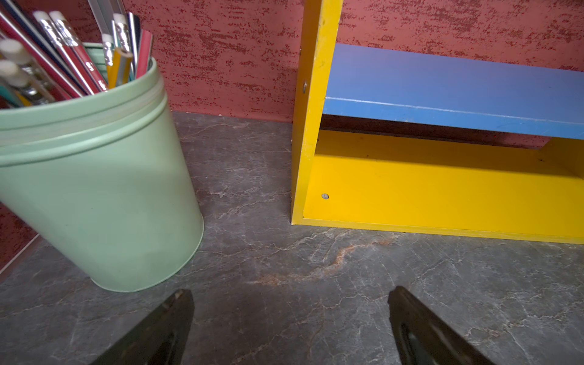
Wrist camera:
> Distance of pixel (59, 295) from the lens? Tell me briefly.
The range from the camera to pixel (59, 295) is 17.5 centimetres.
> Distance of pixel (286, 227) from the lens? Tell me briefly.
The range from the camera to pixel (286, 227) is 24.5 centimetres.
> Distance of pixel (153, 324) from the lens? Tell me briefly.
The range from the camera to pixel (153, 324) is 7.2 centimetres.
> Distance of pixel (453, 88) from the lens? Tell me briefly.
The range from the camera to pixel (453, 88) is 19.5 centimetres.
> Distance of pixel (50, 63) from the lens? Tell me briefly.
The range from the camera to pixel (50, 63) is 13.7 centimetres.
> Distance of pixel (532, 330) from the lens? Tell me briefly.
The range from the camera to pixel (532, 330) is 19.0 centimetres.
